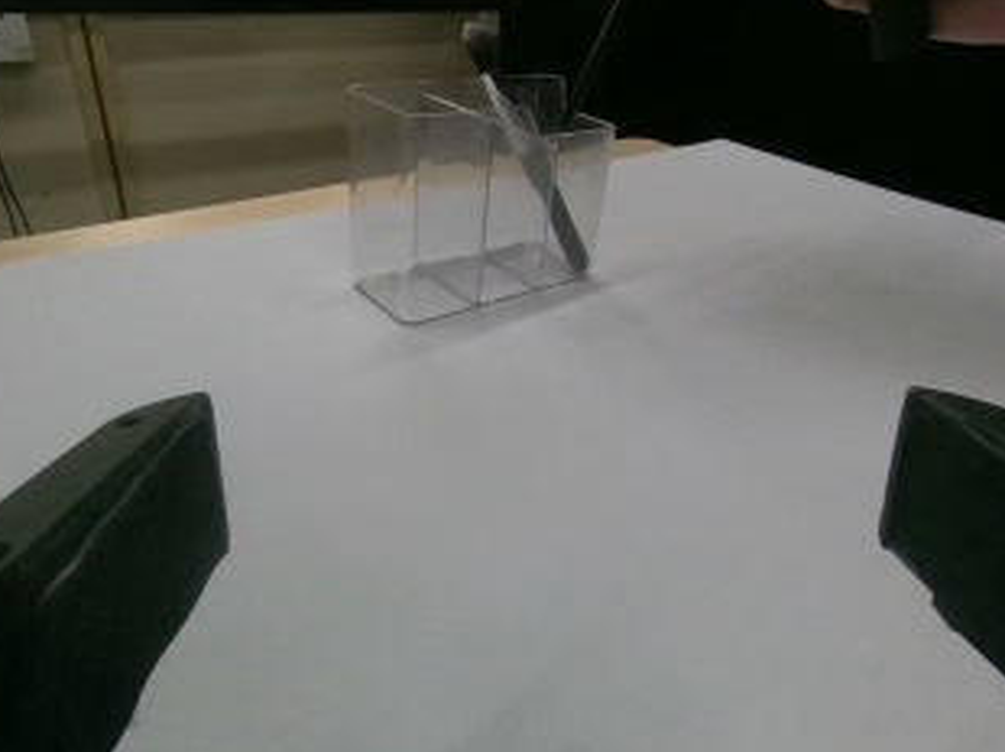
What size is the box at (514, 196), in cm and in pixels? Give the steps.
Physical size ≈ 13.4 cm
Edge pixels: (353, 200), (606, 194)
Size in the image = √((606 - 353)² + (200 - 194)²) = 253 px
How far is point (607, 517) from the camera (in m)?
0.242
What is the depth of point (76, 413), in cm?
26.8
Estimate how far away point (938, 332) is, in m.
0.379
